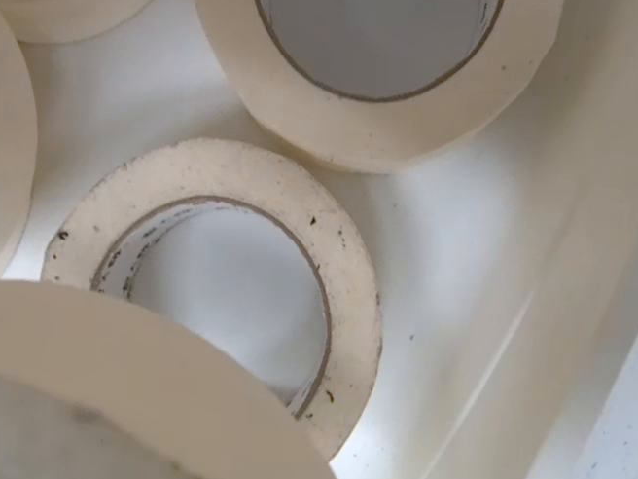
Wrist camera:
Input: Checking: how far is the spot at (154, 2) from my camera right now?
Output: 0.250 meters
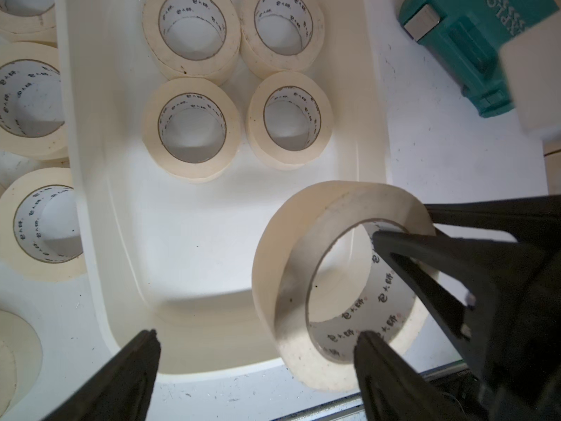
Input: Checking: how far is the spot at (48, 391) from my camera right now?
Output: 0.256 meters
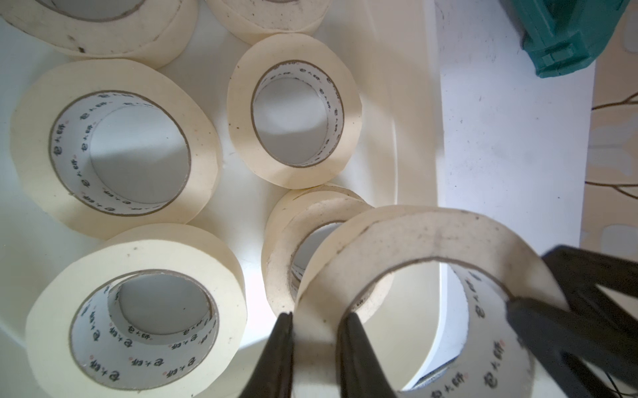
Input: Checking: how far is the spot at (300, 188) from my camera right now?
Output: 0.197 meters
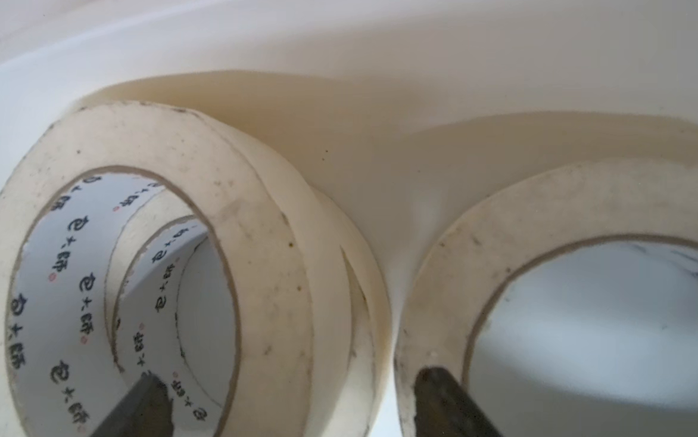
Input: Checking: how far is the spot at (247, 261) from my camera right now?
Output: 0.090 meters
